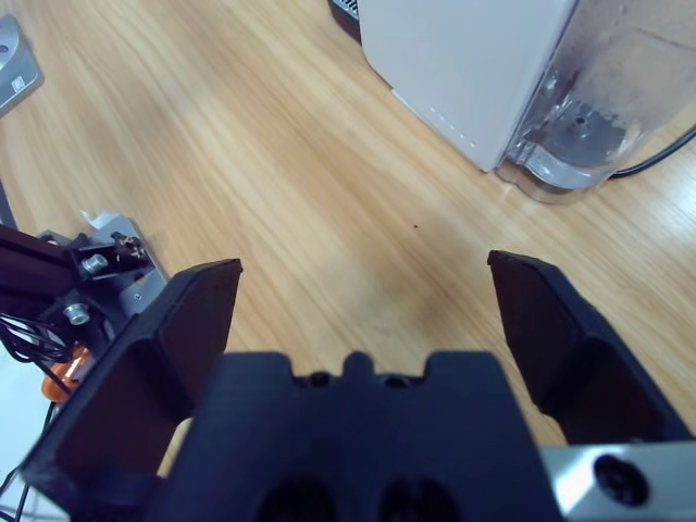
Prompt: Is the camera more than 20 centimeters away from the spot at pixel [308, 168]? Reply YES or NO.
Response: YES

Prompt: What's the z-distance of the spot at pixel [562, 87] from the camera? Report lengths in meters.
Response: about 0.177 meters

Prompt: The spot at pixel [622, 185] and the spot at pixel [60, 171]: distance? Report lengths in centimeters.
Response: about 53.5 centimeters

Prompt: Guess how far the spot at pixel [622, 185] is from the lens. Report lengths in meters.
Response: about 0.259 meters

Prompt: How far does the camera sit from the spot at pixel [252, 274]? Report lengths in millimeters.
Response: about 276 millimeters

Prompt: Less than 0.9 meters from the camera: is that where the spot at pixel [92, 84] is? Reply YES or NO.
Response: YES

